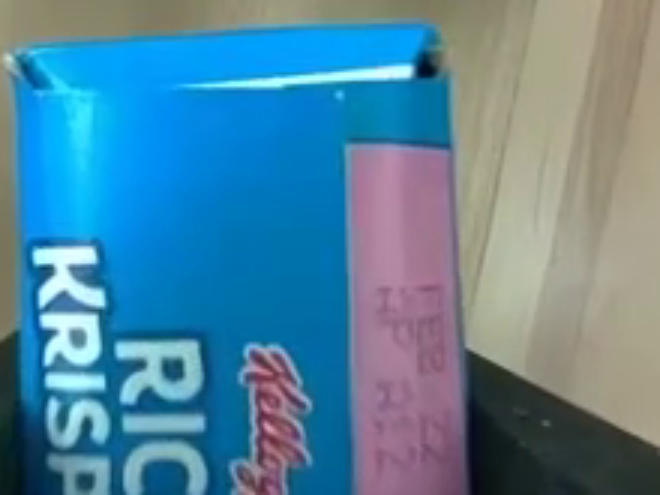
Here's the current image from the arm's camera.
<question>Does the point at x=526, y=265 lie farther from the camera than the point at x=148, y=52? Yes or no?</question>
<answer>Yes.</answer>
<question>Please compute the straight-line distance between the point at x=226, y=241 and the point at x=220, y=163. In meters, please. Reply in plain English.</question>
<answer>From the point at x=226, y=241 to the point at x=220, y=163 it is 0.006 m.</answer>
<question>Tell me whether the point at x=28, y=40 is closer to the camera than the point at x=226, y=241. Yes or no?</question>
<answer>No.</answer>
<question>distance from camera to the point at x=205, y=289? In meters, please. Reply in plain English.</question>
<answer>The estimated depth of the point at x=205, y=289 from the camera is 0.078 m.</answer>
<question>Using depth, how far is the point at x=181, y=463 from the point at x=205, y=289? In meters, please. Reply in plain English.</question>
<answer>In the real scene, the point at x=181, y=463 and the point at x=205, y=289 are separated by 0.014 m, point to point.</answer>
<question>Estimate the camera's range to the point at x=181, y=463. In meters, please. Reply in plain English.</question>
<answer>Relative to the camera, the point at x=181, y=463 sits at a depth of 0.077 m.</answer>
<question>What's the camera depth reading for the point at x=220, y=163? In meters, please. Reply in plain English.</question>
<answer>From where the picture was taken, the point at x=220, y=163 is about 0.078 m away.</answer>
